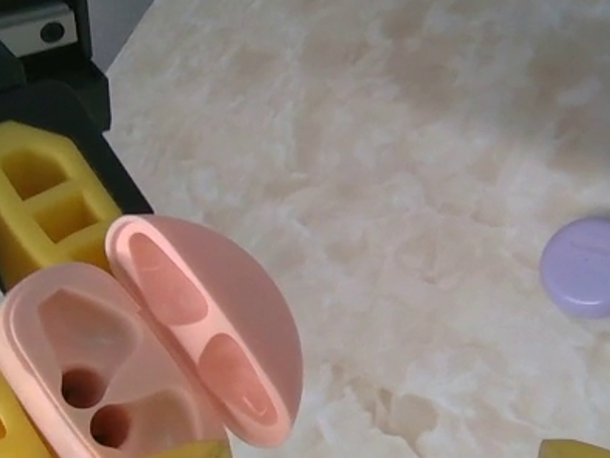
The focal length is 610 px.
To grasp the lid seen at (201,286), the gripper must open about 2 cm.
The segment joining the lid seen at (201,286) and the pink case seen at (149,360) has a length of 2 cm.
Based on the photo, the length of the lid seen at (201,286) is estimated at 4 cm.
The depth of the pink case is 11 cm.
